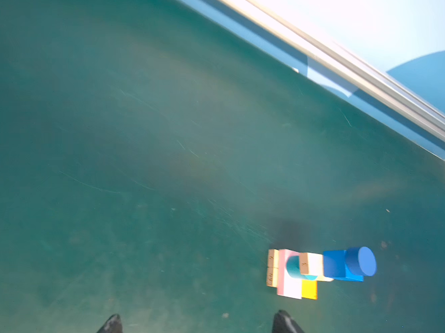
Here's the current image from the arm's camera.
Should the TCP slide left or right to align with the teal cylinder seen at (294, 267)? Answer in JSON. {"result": "right"}
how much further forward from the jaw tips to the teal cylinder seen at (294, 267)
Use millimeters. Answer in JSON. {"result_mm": 165}
